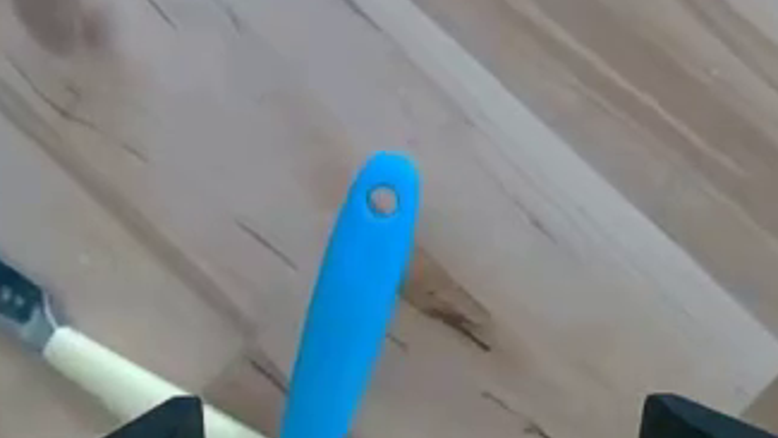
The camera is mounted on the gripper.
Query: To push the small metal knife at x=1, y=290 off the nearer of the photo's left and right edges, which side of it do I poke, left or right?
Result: right
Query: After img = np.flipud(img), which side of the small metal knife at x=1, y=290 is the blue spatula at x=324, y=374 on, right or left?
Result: right
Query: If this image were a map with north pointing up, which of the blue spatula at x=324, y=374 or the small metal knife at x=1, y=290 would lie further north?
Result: the small metal knife
